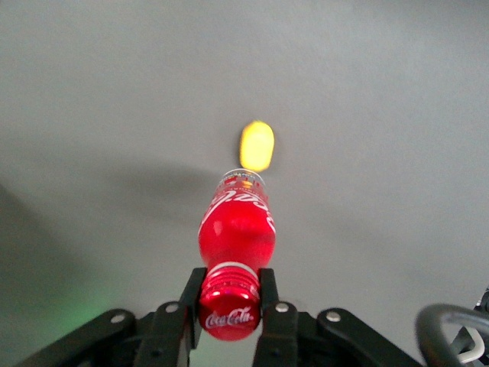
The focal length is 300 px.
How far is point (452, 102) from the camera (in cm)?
48.5
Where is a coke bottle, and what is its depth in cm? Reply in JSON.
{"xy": [237, 231], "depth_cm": 16.7}
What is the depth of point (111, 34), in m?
0.436
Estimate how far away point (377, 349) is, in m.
0.084
